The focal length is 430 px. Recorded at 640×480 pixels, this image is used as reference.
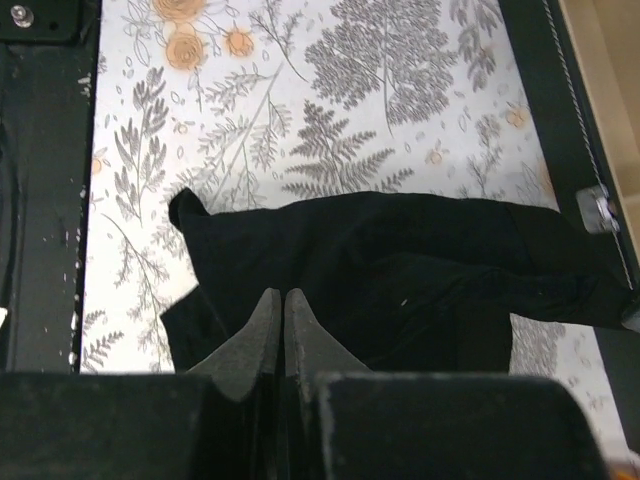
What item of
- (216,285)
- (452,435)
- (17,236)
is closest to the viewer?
(452,435)

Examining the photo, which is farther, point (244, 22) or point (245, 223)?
point (244, 22)

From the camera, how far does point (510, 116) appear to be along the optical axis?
31.9cm

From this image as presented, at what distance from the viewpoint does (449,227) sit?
0.894 feet

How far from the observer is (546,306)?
0.740 ft

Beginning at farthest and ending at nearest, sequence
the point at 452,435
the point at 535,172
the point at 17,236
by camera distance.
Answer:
the point at 535,172, the point at 17,236, the point at 452,435

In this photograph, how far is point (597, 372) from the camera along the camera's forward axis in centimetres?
31.2

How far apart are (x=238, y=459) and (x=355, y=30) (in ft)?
1.048

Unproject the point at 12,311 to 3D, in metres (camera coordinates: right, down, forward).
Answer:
(-0.211, 0.049, 0.279)

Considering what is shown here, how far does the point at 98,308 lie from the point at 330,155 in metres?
0.192

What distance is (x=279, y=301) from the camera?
129 millimetres

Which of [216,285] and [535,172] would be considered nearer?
[216,285]

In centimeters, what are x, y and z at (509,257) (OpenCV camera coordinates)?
(11.1, 1.0, 26.2)

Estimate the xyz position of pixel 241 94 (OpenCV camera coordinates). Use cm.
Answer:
(-5.6, -10.3, 30.3)

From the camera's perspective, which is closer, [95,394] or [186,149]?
[95,394]

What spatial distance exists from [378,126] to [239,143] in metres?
0.099

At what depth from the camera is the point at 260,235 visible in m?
0.269

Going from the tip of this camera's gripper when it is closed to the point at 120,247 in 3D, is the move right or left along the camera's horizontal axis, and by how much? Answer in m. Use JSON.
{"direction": "left", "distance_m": 0.125}

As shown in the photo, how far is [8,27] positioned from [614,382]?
485 millimetres

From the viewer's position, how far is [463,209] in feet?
0.919

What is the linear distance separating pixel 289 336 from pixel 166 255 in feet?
0.708

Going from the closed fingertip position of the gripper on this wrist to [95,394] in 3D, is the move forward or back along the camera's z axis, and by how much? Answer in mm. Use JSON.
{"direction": "back", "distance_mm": 117}

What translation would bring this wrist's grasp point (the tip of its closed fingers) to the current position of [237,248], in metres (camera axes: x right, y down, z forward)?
(-0.039, -0.015, 0.118)

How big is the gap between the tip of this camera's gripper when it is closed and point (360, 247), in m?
0.117

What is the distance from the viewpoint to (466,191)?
1.026 feet

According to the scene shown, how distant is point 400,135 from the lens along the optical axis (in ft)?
1.021

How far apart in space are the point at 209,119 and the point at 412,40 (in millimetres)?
156
